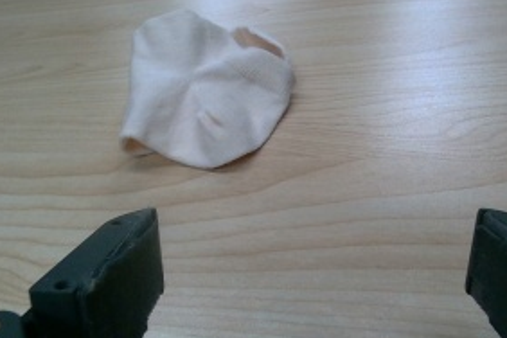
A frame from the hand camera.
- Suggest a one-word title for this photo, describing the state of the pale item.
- Crumpled
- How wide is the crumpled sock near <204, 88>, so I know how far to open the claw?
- 8.2 centimetres
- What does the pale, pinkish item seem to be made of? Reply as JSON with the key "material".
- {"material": "fabric"}
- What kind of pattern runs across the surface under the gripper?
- Light wood grain
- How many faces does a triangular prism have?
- Five faces
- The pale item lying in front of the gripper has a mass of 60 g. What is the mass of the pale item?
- 60 g
